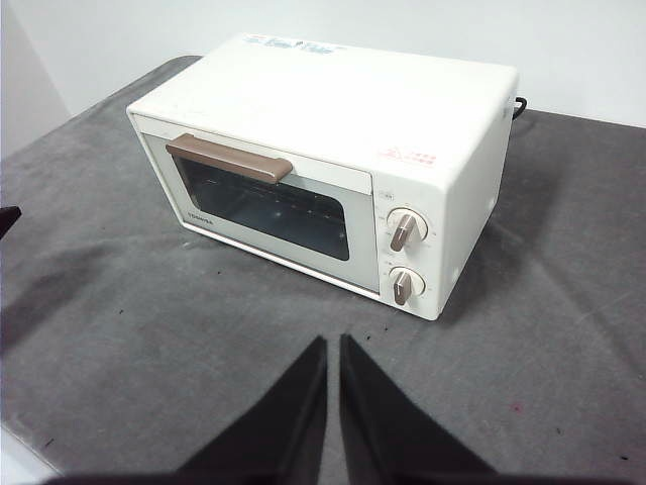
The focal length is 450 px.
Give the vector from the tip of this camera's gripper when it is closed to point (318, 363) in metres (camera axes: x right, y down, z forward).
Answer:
(-0.004, -0.002, -0.020)

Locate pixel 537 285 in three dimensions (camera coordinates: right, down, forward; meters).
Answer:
(0.235, 0.051, 0.521)

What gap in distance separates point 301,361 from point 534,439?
0.38 meters

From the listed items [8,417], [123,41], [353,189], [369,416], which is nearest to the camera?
[369,416]

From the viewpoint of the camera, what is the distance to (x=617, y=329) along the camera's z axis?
471 mm

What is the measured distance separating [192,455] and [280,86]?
379mm

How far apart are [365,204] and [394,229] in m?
0.03

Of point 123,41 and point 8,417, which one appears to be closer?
point 8,417

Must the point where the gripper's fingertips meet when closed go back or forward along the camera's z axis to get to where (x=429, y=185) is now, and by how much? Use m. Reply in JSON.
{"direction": "forward", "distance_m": 0.229}

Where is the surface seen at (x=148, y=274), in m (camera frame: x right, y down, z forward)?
(-0.239, 0.044, 0.599)

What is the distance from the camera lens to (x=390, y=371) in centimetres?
46.7

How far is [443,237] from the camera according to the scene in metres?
0.38

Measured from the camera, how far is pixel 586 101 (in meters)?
0.72

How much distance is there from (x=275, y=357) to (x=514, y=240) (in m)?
0.33

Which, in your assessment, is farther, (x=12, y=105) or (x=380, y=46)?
(x=12, y=105)

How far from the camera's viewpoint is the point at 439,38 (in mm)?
757

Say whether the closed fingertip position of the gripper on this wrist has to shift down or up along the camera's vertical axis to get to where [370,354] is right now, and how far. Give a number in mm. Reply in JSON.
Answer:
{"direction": "down", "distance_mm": 90}

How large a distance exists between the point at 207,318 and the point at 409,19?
577 mm

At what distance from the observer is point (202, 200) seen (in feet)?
1.93

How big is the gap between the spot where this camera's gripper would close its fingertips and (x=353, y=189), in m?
0.28

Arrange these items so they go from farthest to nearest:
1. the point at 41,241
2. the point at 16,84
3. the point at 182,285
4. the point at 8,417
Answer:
the point at 16,84
the point at 41,241
the point at 182,285
the point at 8,417

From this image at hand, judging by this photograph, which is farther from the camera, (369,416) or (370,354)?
(370,354)

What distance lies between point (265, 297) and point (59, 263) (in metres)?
0.31

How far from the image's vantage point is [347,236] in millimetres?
452

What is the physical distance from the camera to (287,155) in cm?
41.4

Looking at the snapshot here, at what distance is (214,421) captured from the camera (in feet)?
1.47

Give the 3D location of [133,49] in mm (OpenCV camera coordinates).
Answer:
(-475, -462, 1102)
